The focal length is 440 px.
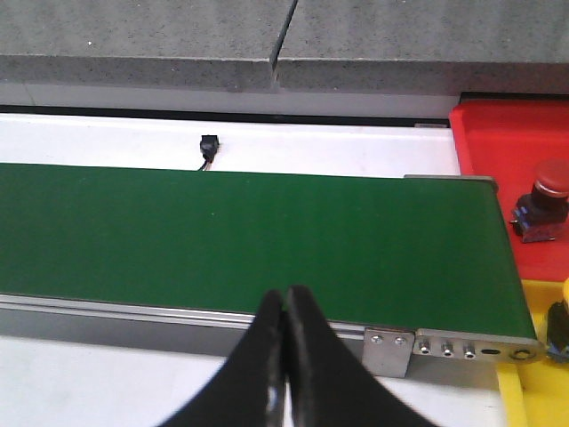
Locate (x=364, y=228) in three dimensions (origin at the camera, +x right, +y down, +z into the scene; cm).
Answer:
(6.8, 2.0, 35.9)

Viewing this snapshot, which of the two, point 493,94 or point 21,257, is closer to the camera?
point 21,257

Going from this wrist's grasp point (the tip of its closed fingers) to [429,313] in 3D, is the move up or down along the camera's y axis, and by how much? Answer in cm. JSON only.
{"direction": "down", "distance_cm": 4.4}

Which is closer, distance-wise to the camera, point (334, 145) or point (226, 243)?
point (226, 243)

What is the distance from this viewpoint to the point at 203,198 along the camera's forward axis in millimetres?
396

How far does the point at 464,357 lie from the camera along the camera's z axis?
293 millimetres

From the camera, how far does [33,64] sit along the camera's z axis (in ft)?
1.88

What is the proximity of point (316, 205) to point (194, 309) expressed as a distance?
135 mm

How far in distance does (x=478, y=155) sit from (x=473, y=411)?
293mm

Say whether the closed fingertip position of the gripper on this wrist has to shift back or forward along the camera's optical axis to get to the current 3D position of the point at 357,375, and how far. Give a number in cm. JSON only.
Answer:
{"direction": "back", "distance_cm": 4.3}

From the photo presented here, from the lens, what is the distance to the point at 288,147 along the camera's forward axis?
0.55 m

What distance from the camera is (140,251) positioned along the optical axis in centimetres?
35.9

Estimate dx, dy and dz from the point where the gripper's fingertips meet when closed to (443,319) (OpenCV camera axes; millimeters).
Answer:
(106, 47, 182)

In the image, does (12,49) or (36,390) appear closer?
(36,390)

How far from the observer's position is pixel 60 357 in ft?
1.23

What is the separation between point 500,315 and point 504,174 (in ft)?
0.78

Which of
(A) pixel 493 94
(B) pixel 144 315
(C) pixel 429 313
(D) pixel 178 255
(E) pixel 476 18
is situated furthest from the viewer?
(E) pixel 476 18

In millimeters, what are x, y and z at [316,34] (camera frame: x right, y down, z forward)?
(42, -211, 549)

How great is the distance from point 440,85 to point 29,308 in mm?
463

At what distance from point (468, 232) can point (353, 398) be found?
31.3cm

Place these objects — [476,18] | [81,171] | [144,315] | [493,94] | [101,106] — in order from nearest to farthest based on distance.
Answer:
1. [144,315]
2. [81,171]
3. [493,94]
4. [476,18]
5. [101,106]

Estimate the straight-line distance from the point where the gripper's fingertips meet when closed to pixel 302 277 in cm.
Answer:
21.6

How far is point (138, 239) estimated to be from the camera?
0.37 m

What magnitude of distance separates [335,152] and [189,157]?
0.18m

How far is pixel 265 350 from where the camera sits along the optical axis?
82 millimetres

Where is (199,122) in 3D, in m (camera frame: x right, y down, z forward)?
(-0.113, -0.111, 0.601)

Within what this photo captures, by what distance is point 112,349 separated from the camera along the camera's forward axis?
37.7 cm
